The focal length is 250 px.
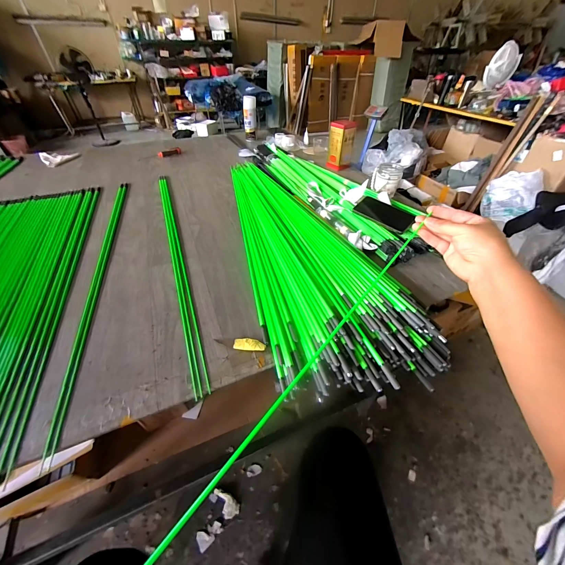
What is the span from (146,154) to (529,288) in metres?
1.566

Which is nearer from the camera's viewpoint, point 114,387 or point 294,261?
point 114,387

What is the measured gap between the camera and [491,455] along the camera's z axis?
39.10 inches

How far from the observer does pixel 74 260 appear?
0.673m

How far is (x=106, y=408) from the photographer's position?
0.395 metres

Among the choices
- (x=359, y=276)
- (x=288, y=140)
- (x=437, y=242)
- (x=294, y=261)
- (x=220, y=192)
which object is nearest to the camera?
(x=437, y=242)

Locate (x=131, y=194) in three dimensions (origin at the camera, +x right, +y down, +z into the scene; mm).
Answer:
(-563, -329, 940)

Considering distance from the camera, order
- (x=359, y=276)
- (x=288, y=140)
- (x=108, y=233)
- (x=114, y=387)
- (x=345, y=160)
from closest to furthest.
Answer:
(x=114, y=387)
(x=359, y=276)
(x=108, y=233)
(x=345, y=160)
(x=288, y=140)

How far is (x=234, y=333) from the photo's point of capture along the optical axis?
49.4 centimetres

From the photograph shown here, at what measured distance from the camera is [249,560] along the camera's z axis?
2.639ft

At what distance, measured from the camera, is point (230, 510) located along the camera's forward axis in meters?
0.898

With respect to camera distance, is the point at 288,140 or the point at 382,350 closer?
the point at 382,350

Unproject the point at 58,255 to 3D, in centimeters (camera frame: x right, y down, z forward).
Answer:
(-61.1, -7.4, 68.6)

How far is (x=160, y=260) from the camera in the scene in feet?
2.182

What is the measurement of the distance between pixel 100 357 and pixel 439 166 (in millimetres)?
2842

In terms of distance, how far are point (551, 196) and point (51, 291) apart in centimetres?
241.7

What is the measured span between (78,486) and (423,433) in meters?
1.283

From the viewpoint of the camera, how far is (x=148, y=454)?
3.001ft

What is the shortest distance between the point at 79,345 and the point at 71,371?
57 mm

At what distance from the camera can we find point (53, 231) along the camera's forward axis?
2.546 feet

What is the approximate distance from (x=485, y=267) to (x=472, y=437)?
3.765ft

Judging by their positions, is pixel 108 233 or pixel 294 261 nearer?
pixel 294 261

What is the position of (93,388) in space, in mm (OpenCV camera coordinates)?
(-313, 175, 417)
